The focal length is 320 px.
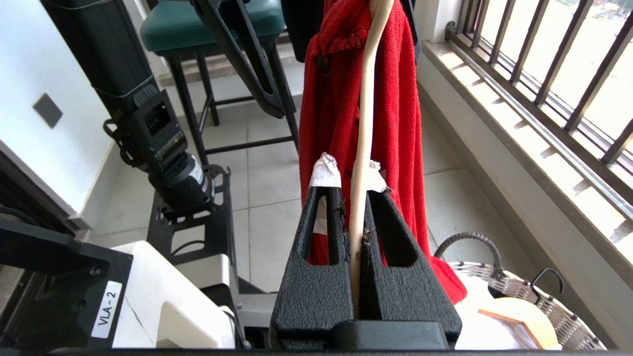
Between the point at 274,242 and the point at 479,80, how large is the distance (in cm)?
92.4

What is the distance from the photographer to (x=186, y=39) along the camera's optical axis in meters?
0.949

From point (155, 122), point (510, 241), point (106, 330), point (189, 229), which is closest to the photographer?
point (106, 330)

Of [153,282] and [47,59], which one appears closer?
[153,282]

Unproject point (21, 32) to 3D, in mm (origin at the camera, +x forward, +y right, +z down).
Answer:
(1065, -991, -485)

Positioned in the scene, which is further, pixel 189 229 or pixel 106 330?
pixel 189 229

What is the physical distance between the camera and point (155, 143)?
464mm

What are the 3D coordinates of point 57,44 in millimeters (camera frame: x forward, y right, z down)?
(1210, -994, -508)

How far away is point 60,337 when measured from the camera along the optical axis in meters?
0.205

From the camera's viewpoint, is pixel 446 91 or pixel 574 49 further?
pixel 446 91

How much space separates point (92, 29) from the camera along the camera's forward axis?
0.999 feet

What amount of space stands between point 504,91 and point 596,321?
2.264 ft

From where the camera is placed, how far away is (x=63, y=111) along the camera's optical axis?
1.195m

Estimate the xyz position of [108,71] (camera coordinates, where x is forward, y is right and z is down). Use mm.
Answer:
(341, -225, -114)

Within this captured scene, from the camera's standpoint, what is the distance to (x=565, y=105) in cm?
88.3

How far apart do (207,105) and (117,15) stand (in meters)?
1.149

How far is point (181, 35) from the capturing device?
94.0cm

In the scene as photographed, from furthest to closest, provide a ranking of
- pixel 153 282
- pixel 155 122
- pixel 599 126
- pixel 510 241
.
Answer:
1. pixel 510 241
2. pixel 599 126
3. pixel 155 122
4. pixel 153 282

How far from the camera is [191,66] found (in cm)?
148.6

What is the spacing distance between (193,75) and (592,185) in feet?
4.929

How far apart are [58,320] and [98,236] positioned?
1.218 metres

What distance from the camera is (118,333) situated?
22.4 cm

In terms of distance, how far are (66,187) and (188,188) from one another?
3.010ft
